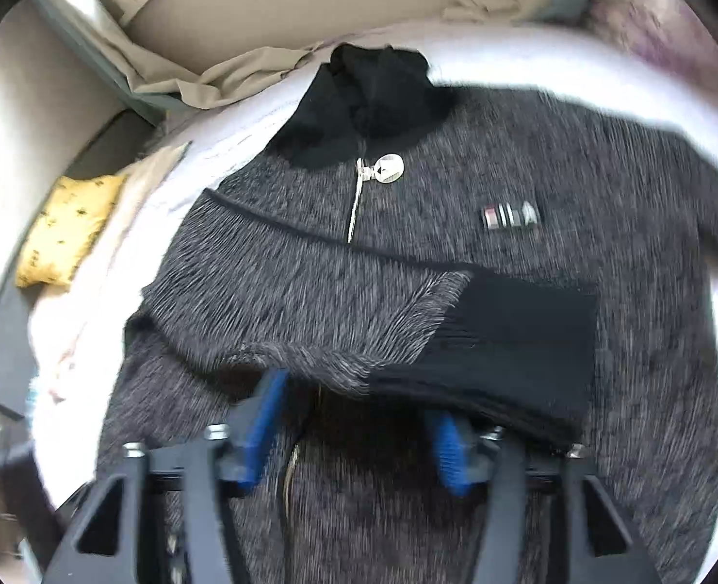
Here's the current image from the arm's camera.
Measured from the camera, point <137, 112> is 29.0 in away.
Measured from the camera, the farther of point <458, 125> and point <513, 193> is point <458, 125>.
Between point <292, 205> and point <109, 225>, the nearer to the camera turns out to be point <292, 205>.
